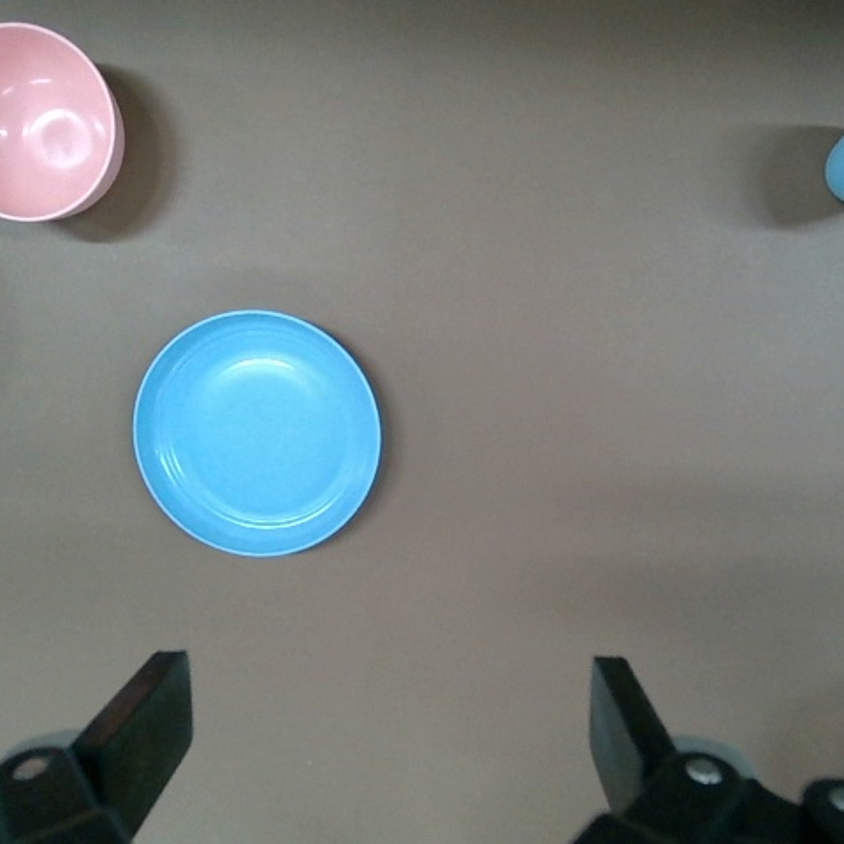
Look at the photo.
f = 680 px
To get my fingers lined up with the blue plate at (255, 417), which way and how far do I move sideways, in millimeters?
left by 138
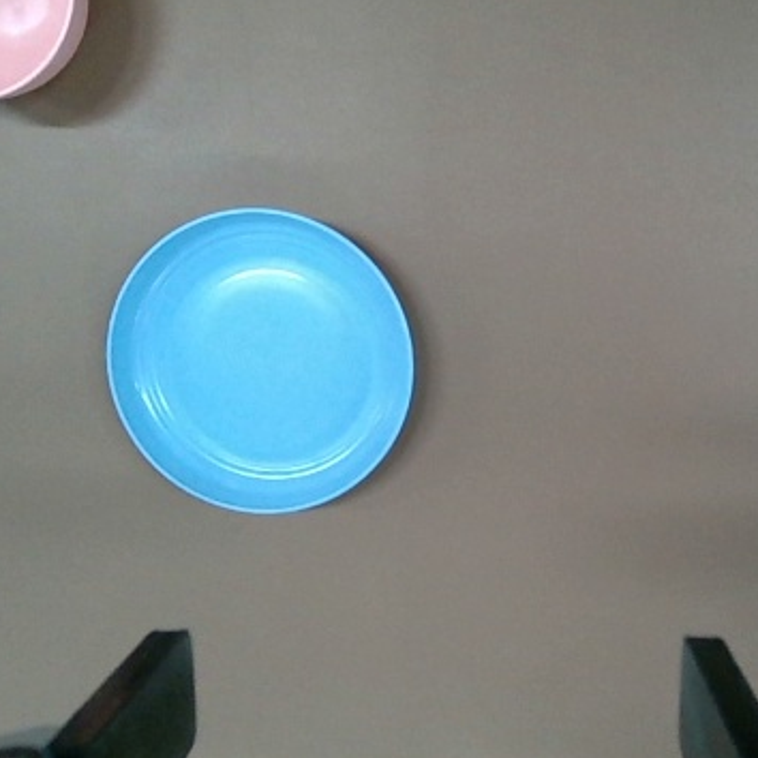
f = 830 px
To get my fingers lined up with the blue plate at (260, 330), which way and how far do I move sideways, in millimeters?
left by 143
